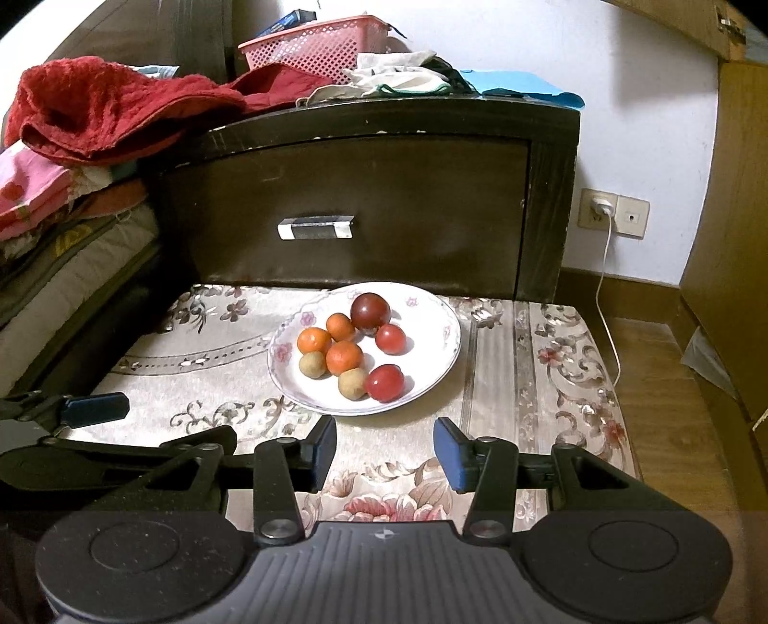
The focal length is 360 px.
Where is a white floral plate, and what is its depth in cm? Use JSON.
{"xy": [432, 312], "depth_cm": 36.0}
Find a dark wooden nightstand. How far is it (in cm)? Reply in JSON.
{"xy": [360, 191], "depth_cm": 35.3}
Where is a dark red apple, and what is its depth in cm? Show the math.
Pixel: (369, 312)
Edges: (352, 322), (385, 301)
Apparent span = sqrt((385 - 352)**2 + (322 - 301)**2) = 39 px
True span ~ 4.0 cm
Depth = focal length * true span / apparent span = 360 * 4.0 / 39 = 36.9 cm
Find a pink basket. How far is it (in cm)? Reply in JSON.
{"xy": [312, 46], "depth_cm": 42.1}
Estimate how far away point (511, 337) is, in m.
0.35
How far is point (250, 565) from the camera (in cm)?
4.5
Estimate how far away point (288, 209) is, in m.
0.39
